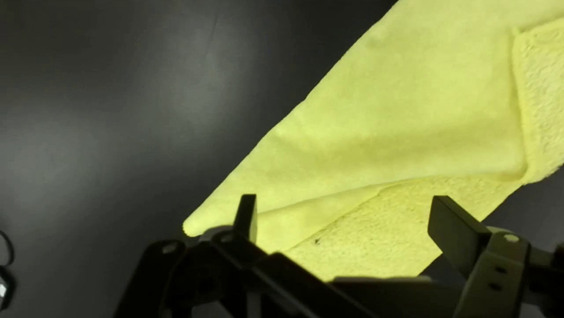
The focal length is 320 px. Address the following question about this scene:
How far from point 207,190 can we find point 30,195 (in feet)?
0.94

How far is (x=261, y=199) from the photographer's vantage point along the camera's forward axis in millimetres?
288

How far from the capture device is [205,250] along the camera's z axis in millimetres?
115

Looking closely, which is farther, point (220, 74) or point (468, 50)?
point (220, 74)

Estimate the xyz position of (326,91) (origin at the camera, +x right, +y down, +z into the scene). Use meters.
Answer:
(0.034, -0.054, 0.254)

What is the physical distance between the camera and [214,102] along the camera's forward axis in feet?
1.00

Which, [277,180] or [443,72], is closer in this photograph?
[443,72]

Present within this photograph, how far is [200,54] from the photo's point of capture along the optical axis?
0.992 feet

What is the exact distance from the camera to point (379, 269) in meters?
0.27

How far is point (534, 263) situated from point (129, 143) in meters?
0.36

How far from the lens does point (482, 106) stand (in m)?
0.22

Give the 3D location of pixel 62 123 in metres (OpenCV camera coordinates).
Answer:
(-0.265, -0.044, 0.389)

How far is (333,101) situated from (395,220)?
10.6 cm

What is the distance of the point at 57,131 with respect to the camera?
395mm

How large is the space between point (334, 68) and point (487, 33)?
0.332 feet

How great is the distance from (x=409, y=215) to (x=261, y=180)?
12.4cm

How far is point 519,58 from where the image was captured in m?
0.20

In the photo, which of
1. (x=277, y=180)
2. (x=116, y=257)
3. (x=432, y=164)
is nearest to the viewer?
(x=432, y=164)

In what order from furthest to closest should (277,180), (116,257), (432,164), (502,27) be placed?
(116,257)
(277,180)
(432,164)
(502,27)

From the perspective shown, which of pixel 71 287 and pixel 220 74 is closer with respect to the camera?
pixel 220 74

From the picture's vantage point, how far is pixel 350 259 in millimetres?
279

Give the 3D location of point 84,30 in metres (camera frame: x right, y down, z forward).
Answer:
(-0.217, -0.142, 0.353)
